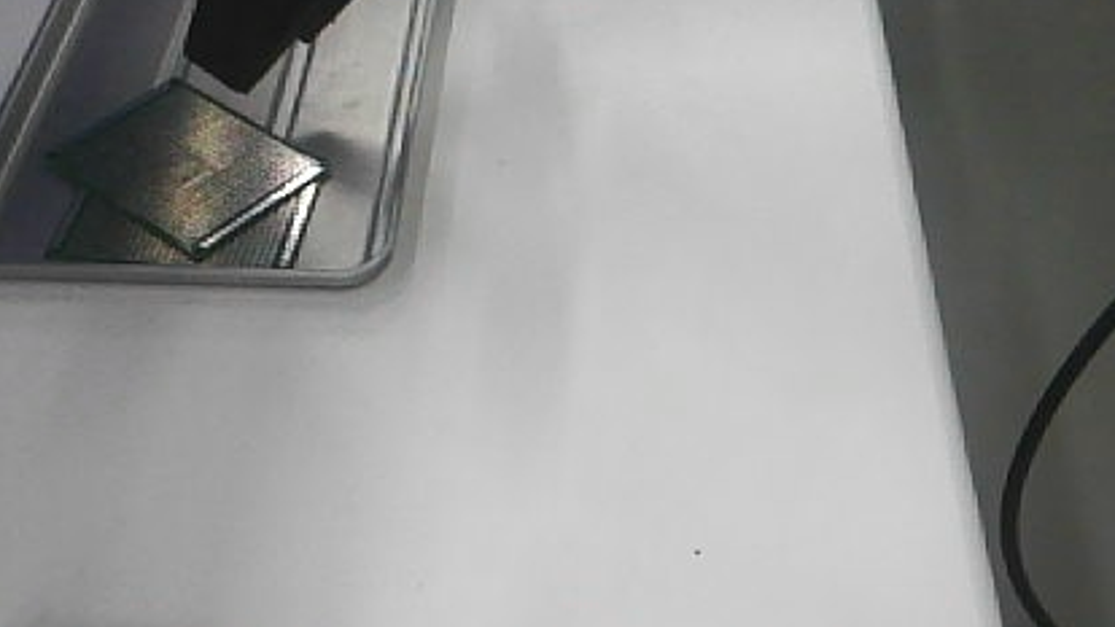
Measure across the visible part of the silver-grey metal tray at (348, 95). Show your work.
Physical size: about 15.1 cm
Edges: (21, 64), (426, 145)
Size in the image = sqrt((426 - 21)^2 + (145 - 64)^2) = 413 px
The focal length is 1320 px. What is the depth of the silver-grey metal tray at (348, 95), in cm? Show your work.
Distance = focal length * physical size / size in the image = 1320 * 15.1 / 413 = 48.3 cm
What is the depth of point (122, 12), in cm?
52.3
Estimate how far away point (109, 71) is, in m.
0.50
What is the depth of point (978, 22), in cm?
178.0
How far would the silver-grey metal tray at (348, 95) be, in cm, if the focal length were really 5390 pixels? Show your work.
Distance = focal length * physical size / size in the image = 5390 * 15.1 / 413 = 197.1 cm
